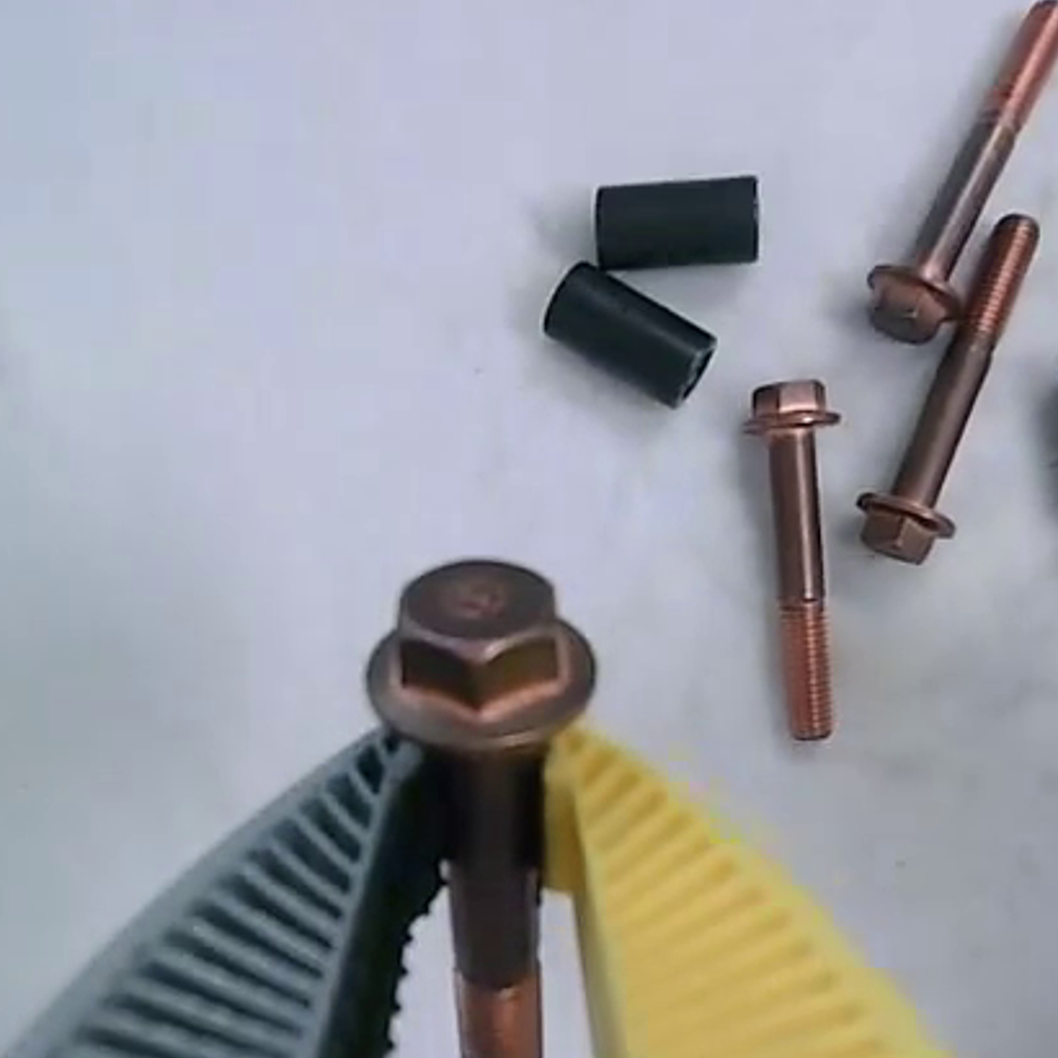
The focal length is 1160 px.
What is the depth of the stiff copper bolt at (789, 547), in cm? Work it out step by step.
Actual span ≈ 6.7 cm
Opposite edges: (786, 695), (794, 380)
Span in pixels = sqrt((794 - 786)^2 + (695 - 380)^2) = 315 px
Distance from the camera = focal length * actual span / span in pixels = 1160 * 6.7 / 315 = 24.7 cm
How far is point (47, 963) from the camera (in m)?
0.28
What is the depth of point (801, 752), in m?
0.25
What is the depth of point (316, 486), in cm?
27.4
